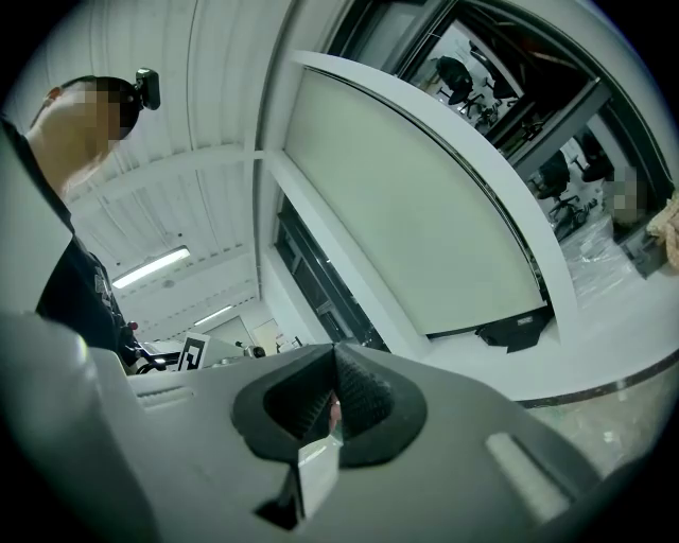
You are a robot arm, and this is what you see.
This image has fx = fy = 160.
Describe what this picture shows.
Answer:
A fisheye view over a grey gripper with dark jaws shows a white room with a ribbed ceiling, a large pale panel on the wall, dark-framed windows and a person at the left with a blurred face.
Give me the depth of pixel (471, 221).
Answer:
51.5 cm
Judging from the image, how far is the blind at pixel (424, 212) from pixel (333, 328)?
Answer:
203.9 cm
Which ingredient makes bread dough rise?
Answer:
Yeast
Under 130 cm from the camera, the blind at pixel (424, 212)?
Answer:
yes
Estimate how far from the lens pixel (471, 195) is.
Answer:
47.8 cm
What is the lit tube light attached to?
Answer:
The lit tube light is on the white ceiling.
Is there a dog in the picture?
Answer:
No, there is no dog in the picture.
